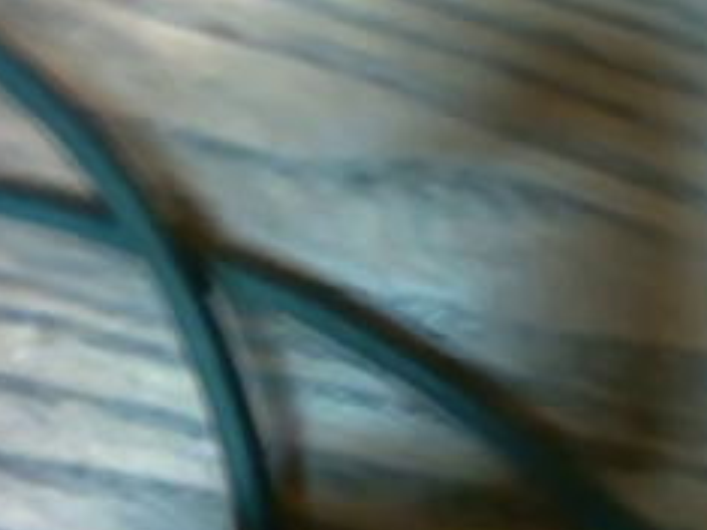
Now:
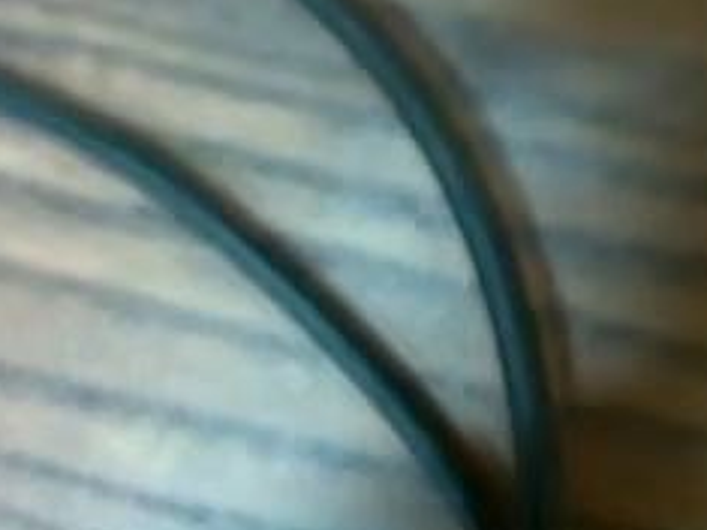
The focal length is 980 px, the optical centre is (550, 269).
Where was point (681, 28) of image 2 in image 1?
[589, 315]
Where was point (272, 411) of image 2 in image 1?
out of view
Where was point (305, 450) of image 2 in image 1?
out of view
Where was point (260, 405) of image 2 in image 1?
out of view
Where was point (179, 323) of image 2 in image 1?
out of view
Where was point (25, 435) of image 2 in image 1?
out of view
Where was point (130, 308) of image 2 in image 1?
out of view
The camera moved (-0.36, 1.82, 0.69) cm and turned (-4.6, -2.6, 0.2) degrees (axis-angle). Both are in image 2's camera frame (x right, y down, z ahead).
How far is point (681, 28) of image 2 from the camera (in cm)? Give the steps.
Match in image 1: (589, 315)
Lens distortion: small
With the camera's turn undone = (589, 315) rotated by (4.6, 2.6, -0.2) degrees = (634, 236)
Shift in y = 236 - 28 = 208 px
Pixels from centre = 236 - 269 = -33 px
Depth = (focal length * move down - pixels from centre * move ahead) / shift = (980 * 1.82 - (-33) * 0.69) / 208 = (1783.6 - (-22.77)) / 208 = 1806.37 / 208 = 8.7 cm
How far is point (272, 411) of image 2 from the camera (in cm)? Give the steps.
Match in image 1: out of view, so can't triangulate
Depth by eye: about 9.6 cm
